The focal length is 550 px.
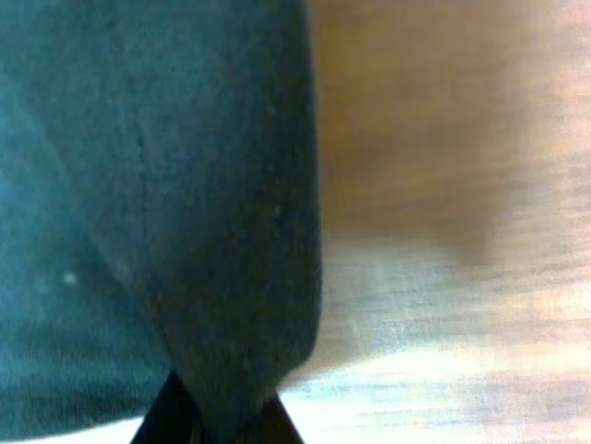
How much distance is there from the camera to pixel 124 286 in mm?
94

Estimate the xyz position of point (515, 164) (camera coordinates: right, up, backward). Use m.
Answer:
(0.030, 0.008, -0.082)

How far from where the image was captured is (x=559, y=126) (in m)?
0.079

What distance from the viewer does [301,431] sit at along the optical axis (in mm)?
103

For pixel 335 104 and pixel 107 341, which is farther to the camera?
pixel 107 341

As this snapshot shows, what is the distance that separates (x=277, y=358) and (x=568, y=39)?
0.210 ft

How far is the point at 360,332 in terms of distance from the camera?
9.4 centimetres

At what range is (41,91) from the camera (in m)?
0.080

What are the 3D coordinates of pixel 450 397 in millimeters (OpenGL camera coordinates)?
(26, -29, -100)

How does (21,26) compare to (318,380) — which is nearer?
(21,26)

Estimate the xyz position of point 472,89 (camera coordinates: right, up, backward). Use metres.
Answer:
(0.023, 0.018, -0.077)

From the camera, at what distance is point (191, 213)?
88 mm

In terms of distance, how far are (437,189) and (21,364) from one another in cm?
8.3

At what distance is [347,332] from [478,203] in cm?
2.9

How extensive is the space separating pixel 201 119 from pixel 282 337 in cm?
3.9

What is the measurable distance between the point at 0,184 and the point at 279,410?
0.191ft

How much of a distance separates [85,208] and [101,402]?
0.041 meters

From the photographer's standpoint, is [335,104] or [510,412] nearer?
[335,104]

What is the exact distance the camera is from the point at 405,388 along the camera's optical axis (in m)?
0.099

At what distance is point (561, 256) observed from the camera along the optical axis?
0.088 meters

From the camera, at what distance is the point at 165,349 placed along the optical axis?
97 millimetres
